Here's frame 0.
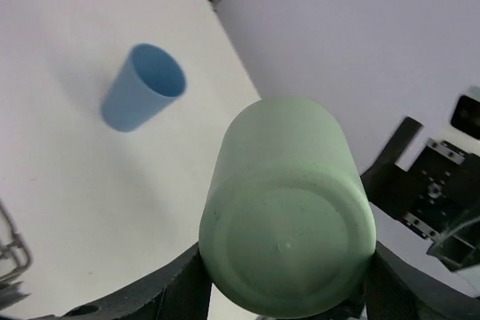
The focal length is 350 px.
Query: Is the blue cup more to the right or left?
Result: left
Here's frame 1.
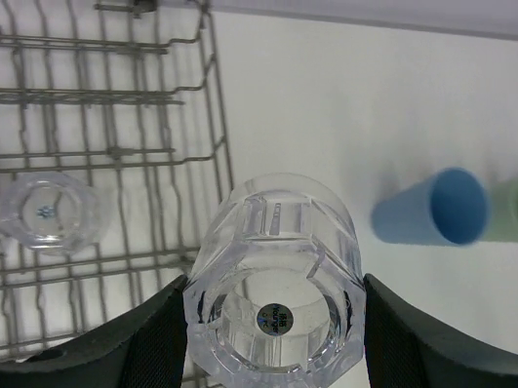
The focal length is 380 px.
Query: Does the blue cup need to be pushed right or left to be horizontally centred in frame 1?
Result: left
